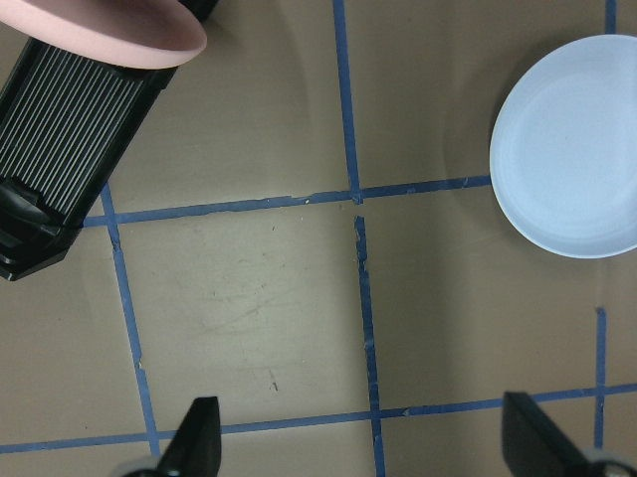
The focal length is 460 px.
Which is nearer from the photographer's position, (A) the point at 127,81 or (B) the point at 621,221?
(A) the point at 127,81

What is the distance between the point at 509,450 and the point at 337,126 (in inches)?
13.42

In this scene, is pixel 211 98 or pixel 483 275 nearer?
pixel 211 98

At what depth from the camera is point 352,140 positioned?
1.430 ft

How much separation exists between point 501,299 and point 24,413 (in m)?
0.515

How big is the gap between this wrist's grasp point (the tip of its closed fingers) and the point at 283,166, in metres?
0.311

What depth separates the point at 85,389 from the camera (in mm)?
484

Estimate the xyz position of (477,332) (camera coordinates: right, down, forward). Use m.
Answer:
(0.161, 0.095, 0.476)

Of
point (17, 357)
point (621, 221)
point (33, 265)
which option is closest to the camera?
point (33, 265)

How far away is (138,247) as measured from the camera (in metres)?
0.454

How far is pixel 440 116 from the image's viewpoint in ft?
1.418

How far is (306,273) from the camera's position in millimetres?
461

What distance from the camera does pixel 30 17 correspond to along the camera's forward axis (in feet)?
0.793

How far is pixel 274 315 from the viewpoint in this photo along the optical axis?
470mm

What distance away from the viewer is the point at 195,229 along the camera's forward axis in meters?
0.451

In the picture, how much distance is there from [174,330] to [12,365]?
175 millimetres

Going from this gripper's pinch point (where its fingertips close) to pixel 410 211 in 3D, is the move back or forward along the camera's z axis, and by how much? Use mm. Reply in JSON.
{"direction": "forward", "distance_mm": 289}

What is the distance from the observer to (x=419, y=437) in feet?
1.639

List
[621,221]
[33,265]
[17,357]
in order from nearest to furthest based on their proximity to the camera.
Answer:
[33,265] → [621,221] → [17,357]

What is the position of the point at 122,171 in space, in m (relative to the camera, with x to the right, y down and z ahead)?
(-0.188, -0.066, 0.439)

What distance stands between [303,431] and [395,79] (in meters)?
0.373

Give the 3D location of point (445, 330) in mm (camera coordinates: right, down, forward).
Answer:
(128, 93, 475)

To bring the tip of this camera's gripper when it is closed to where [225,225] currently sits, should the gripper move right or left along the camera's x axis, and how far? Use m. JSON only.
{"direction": "left", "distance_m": 0.106}

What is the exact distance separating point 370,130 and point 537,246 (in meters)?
0.203

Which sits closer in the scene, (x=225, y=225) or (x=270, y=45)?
(x=270, y=45)

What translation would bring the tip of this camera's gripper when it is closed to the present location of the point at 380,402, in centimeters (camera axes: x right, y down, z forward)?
(5.1, 11.6, 33.0)

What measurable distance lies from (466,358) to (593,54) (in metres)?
0.311
